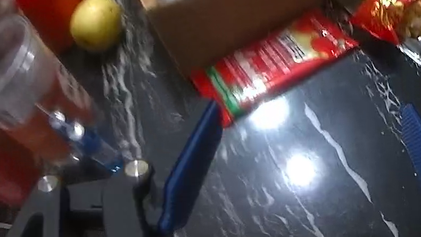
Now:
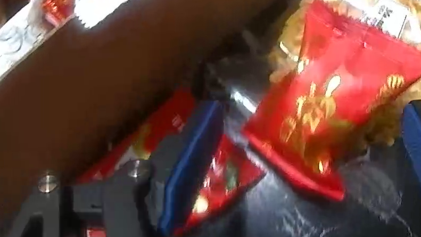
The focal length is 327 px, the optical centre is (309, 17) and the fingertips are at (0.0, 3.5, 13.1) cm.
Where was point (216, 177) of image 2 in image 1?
[333, 44]
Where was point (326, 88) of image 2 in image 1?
out of view
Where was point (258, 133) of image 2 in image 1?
[357, 20]
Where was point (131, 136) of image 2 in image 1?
[285, 25]
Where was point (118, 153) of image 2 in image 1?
[277, 32]
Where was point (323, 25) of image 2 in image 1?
out of view
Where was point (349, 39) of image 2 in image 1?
out of view
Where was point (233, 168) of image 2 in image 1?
[342, 40]
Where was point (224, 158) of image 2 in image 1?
[338, 36]
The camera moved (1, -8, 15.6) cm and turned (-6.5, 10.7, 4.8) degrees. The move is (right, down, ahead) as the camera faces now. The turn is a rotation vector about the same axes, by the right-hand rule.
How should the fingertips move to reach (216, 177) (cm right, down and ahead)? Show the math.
Match in image 1: (333, 44)
Lens distortion: too large to triangulate
Depth ≈ 13.0 cm
Right of the camera ≈ -4.1 cm
Down from the camera ≈ 7.2 cm
From the fingertips = (right, down, depth) - fingertips = (-4.1, 7.2, 13.0) - (0.0, 3.5, 13.1) = (-4.1, 3.7, -0.1) cm
Between the fingers? no
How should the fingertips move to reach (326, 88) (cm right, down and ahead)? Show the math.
Match in image 1: out of view, so can't triangulate
Depth ≈ 10.9 cm
Right of the camera = (x - centre x) * depth / focal length = (326 - 309) * 10.9 / 327 = 0.6 cm
Down from the camera = (y - centre y) * depth / focal length = (88 - 17) * 10.9 / 327 = 2.4 cm
From the fingertips = (right, down, depth) - fingertips = (0.6, 2.4, 10.9) - (0.0, 3.5, 13.1) = (0.6, -1.1, -2.2) cm
Between the fingers? maybe
